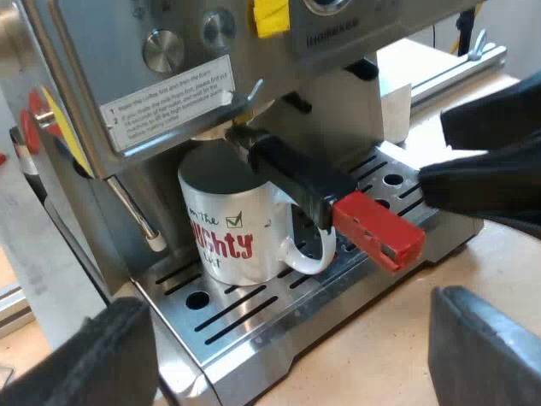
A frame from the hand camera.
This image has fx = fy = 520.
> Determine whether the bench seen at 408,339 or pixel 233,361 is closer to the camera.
pixel 233,361
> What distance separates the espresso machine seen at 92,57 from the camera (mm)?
219mm
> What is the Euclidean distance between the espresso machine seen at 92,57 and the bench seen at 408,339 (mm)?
326mm
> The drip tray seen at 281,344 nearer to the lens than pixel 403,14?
nope
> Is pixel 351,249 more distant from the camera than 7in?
yep
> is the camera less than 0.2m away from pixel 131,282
nope
